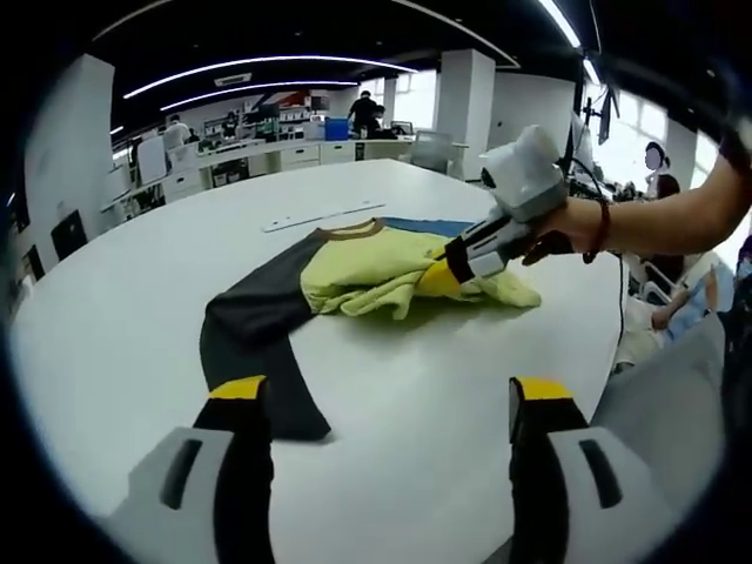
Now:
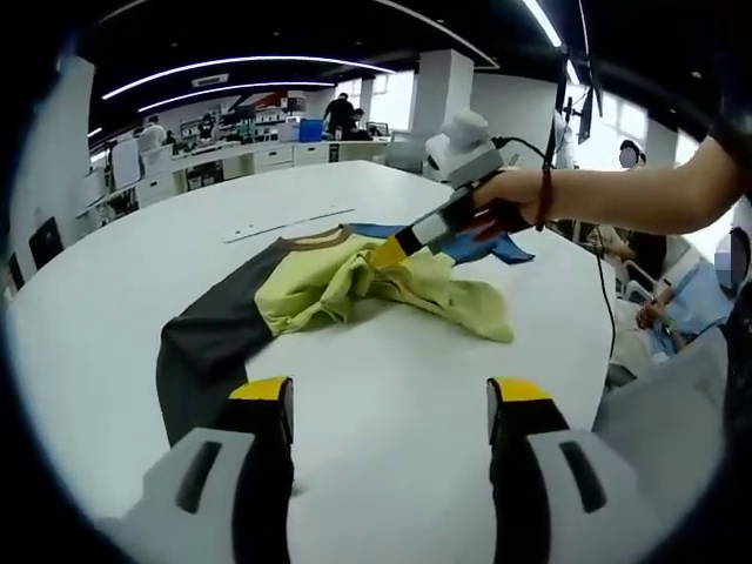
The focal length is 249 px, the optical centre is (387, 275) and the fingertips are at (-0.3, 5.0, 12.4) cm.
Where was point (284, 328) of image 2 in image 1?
[323, 307]
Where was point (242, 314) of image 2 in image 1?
[284, 292]
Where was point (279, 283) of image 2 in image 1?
[319, 267]
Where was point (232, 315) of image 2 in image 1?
[274, 292]
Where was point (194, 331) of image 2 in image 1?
[237, 307]
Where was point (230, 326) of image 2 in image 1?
[271, 302]
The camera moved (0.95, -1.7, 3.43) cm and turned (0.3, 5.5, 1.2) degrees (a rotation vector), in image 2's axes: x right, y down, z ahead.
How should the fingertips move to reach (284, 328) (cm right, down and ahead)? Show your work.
In image 1: (323, 307)
Lens distortion: too large to triangulate
Estimated depth ≈ 24.0 cm
Right of the camera ≈ -10.7 cm
Down from the camera ≈ 5.5 cm
Offset = (right, down, depth) − fingertips = (-10.7, 5.5, 24.0) − (-0.3, 5.0, 12.4) = (-10.4, 0.5, 11.6) cm
If I closed now, would that point be between the fingertips? no
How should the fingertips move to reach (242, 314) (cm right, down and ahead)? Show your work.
In image 1: (284, 292)
Lens distortion: too large to triangulate
Estimated depth ≈ 23.7 cm
Right of the camera ≈ -15.9 cm
Down from the camera ≈ 4.2 cm
Offset = (right, down, depth) − fingertips = (-15.9, 4.2, 23.7) − (-0.3, 5.0, 12.4) = (-15.6, -0.8, 11.3) cm
If I closed now, would that point be between the fingertips? no
